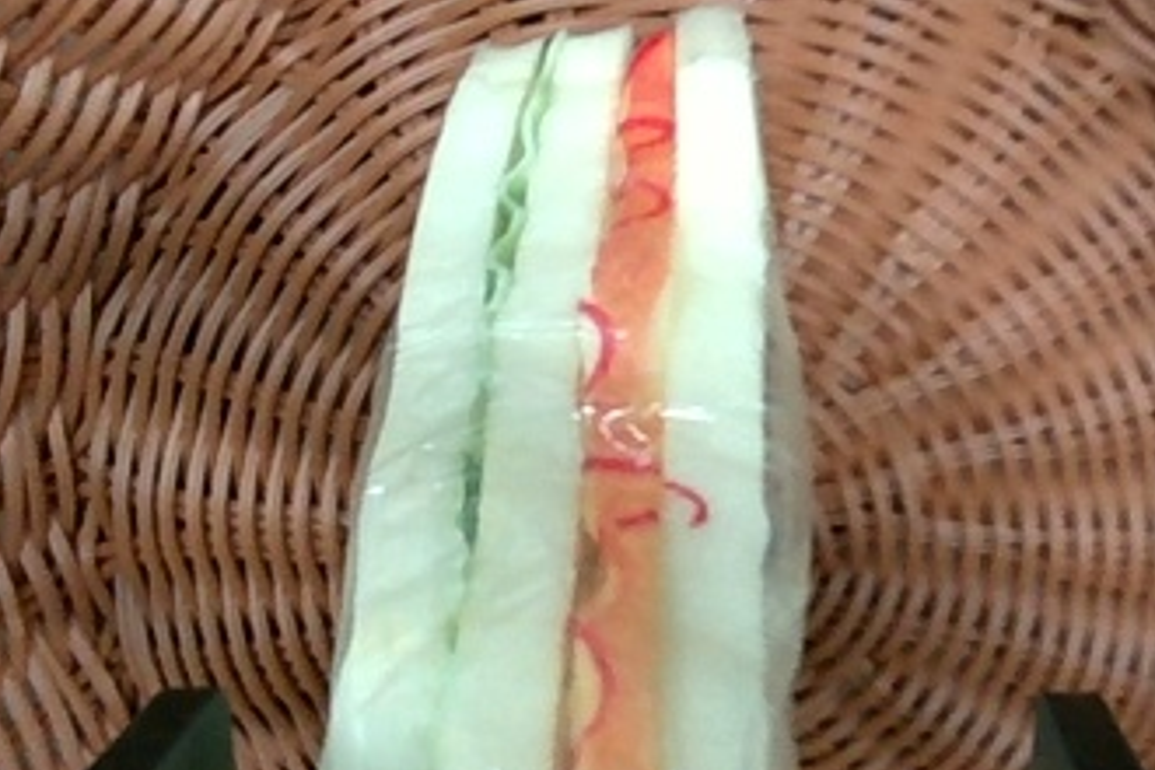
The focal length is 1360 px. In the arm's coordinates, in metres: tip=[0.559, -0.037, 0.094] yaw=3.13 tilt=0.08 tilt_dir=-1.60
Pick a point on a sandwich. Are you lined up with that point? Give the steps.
Sandwich: pixel (579, 579)
Where the gripper would land: (643, 715)
Gap right in the image ≈ -0.006 m
Gap up in the image ≈ 0.020 m
Image right, in the arm's axes = (cos(yaw), sin(yaw)) = (cos(3.13), sin(3.13)) = (-1.000, 0.012)
Image up, in the arm's axes = (-sin(yaw), cos(yaw)) = (-0.012, -1.000)
Move = gap right × image right + gap up × image up = -0.006 × (-1.000, 0.012) + 0.020 × (-0.012, -1.000) = (0.006, -0.020) m
New position = tip + move = (0.559, -0.037) + (0.006, -0.020) = (0.565, -0.057) m
Distance to move = √(0.006² + (-0.020)²) = 0.021 m
Lined up (within 0.02 m)? 0.021 ≥ 0.02, so no
